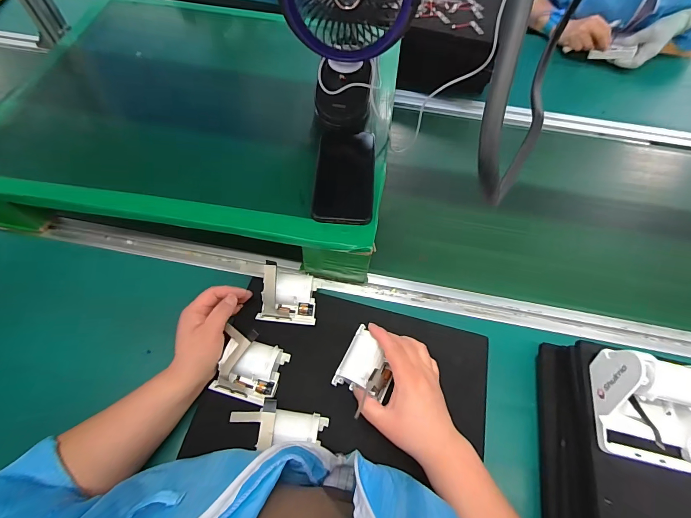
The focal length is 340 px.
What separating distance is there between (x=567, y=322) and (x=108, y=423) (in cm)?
60.8

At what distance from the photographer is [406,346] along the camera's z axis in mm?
408

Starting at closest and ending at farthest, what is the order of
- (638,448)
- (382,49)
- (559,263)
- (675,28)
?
(638,448) → (382,49) → (675,28) → (559,263)

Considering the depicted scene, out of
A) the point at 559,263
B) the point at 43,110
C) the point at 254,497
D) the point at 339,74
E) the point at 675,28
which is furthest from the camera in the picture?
the point at 559,263

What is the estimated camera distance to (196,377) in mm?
397

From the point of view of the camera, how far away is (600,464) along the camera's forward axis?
358mm

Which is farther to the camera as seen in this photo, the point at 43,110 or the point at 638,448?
the point at 43,110

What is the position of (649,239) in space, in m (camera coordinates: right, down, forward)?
(0.799, -0.051, 0.910)

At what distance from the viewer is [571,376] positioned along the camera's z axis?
0.42 m

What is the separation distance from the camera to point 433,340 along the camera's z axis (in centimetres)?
48.0

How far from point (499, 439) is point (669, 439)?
0.590 ft

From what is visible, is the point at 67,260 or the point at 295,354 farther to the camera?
the point at 67,260

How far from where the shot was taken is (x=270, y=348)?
16.58 inches

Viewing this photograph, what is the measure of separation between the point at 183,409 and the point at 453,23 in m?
0.81

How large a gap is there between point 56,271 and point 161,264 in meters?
0.20

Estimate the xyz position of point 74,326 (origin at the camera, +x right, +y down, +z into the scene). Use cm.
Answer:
(-56.0, 13.9, 69.1)

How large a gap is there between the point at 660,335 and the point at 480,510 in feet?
1.34

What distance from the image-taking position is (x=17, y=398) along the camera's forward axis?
0.63 m

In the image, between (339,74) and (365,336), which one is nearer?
(365,336)

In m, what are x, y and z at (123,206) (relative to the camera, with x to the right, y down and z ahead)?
(-0.281, -0.067, 0.424)

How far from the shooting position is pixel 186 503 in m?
0.25

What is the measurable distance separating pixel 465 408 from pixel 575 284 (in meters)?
0.83

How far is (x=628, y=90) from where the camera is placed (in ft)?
2.59
